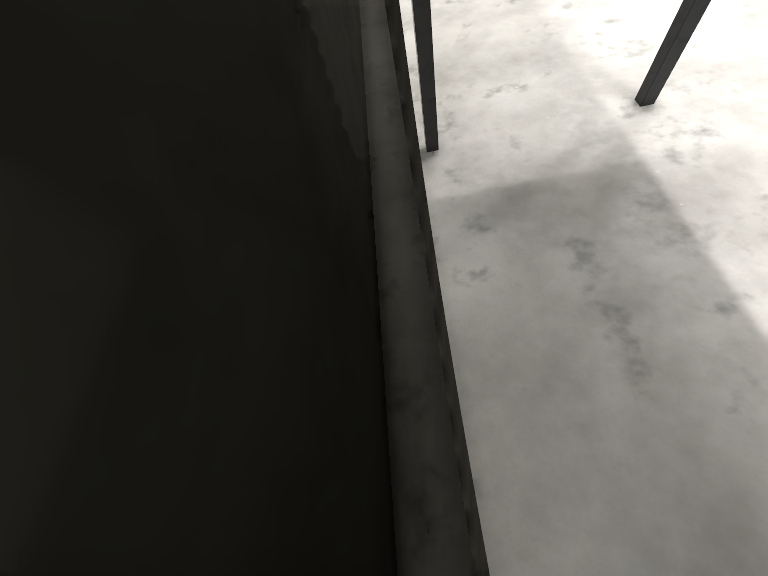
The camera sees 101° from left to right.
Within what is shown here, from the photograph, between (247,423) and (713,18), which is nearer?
(247,423)

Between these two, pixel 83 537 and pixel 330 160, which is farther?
pixel 330 160

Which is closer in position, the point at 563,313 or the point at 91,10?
the point at 91,10

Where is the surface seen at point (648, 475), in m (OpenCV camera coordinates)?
(0.347, 0.246, 0.416)

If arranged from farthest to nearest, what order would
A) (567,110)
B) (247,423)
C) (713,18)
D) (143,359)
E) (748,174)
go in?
(713,18), (567,110), (748,174), (247,423), (143,359)

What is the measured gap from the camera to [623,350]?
0.492 metres

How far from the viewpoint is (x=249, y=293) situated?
17.8 centimetres

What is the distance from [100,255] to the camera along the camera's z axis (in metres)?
0.100

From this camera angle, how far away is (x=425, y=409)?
50.8 centimetres

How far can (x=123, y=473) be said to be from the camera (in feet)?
0.315

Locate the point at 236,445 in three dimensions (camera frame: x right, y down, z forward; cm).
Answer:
(-6.9, 7.4, 14.8)

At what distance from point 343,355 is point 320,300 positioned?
7.5 centimetres

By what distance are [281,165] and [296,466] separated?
0.217 metres

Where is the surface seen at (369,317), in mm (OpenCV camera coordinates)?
(-23, 46, 500)

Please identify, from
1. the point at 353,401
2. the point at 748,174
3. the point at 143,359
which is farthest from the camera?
the point at 748,174

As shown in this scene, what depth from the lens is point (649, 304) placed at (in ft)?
1.693

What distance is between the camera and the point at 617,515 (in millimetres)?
403

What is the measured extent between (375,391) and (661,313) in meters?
0.470

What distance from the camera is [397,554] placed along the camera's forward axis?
0.429m

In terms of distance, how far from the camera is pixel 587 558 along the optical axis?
1.281 ft

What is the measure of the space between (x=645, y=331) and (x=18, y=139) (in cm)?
66.4

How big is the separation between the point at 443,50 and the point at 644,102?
1.926 feet

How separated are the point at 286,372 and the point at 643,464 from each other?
49.6cm
